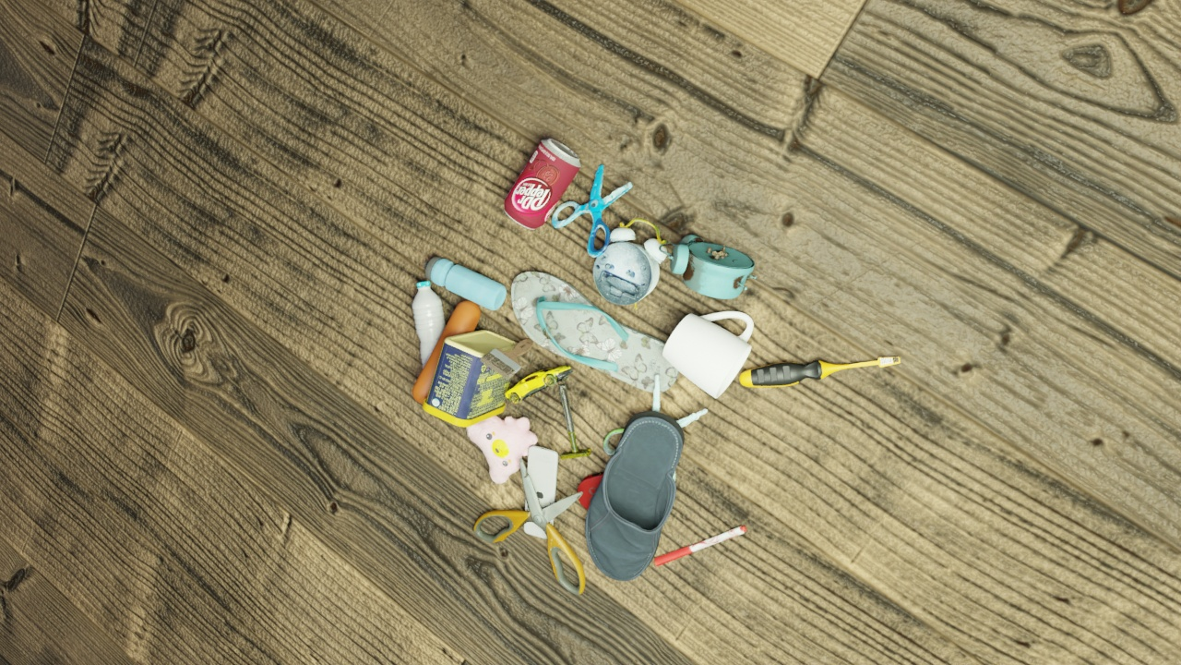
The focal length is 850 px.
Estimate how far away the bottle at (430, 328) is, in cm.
124.8
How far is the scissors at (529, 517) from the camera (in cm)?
123.3
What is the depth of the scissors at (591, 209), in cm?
112.5
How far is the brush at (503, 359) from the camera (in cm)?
115.0
